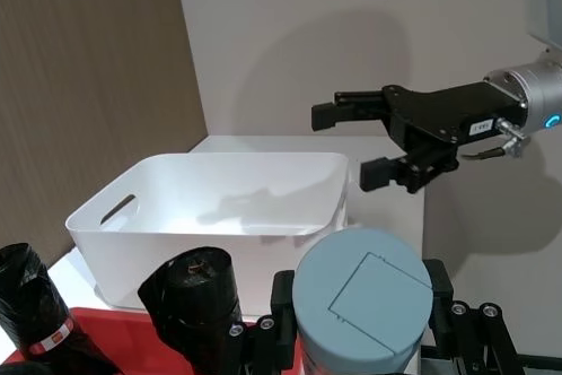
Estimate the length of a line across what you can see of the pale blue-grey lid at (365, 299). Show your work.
Actual size ≈ 4.9 cm
Opposite edges: (294, 305), (432, 295)
Size in pixels = √((432 - 294)² + (305 - 295)²) = 138 px
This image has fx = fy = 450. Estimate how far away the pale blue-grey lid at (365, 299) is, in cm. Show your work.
Depth = focal length × actual size / size in pixels = 450 × 4.9 / 138 = 16.0 cm
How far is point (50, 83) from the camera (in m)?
0.594
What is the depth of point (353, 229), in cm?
17.1
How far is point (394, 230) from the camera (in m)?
0.626
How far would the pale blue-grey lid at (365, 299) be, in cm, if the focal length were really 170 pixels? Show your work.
Depth = focal length × actual size / size in pixels = 170 × 4.9 / 138 = 6.0 cm
